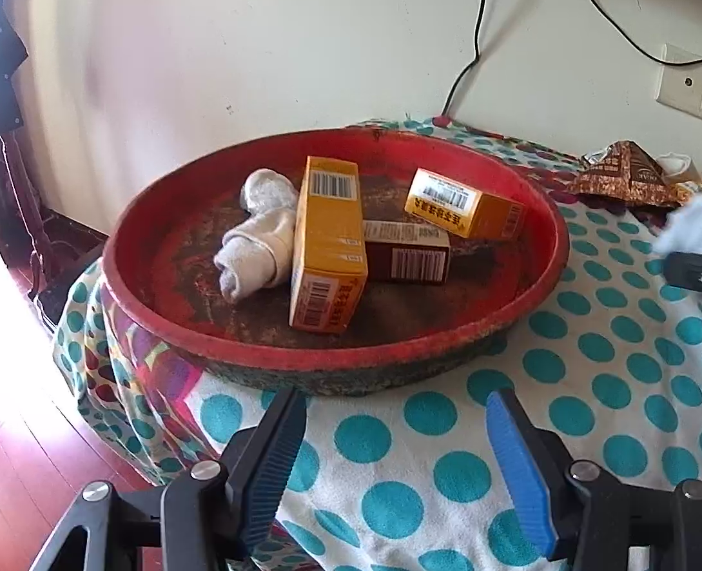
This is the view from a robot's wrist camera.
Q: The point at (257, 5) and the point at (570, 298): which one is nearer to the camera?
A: The point at (570, 298).
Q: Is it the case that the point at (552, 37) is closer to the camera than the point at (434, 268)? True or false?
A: False.
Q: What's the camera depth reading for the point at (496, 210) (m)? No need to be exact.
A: 0.23 m.
